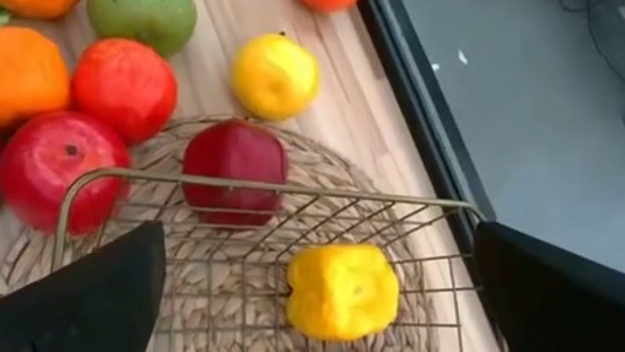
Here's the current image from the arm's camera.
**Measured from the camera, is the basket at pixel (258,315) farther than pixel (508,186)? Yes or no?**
no

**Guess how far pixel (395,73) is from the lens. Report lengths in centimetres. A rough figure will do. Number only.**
52

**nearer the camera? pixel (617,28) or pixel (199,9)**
pixel (199,9)

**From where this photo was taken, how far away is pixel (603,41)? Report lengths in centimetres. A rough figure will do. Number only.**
243

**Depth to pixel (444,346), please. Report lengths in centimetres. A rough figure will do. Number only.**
47

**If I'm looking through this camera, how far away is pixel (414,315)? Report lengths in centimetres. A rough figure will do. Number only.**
46

